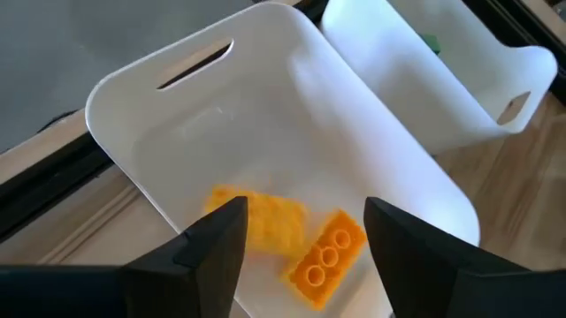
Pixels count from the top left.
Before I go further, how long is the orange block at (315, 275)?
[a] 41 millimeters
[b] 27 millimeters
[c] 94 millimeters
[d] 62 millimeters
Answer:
d
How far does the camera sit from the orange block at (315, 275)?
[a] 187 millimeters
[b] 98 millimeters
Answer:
a
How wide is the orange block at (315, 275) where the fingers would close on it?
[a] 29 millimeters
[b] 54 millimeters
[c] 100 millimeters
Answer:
a
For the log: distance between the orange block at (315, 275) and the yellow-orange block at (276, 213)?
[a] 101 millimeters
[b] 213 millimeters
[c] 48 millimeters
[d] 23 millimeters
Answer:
c
